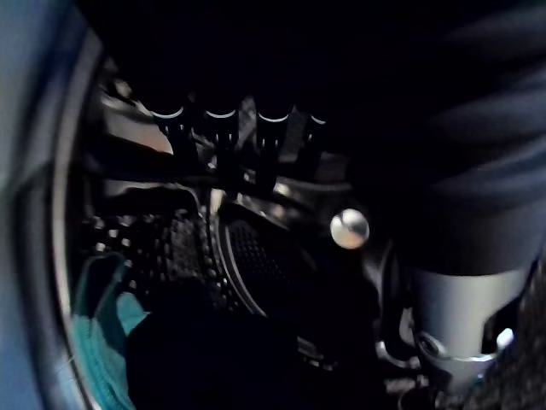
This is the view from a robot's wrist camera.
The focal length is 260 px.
- depth to the spot at <516, 41> (m): 0.03
- depth of the spot at <520, 32> (m): 0.03
- line length the spot at <422, 387> to the spot at <494, 293> (m): 0.08
- measured distance the spot at <460, 288> to the spot at <516, 41> (m): 0.05
- farther from viewpoint the spot at <422, 387> vs the spot at <478, 268>: spot at <422, 387>
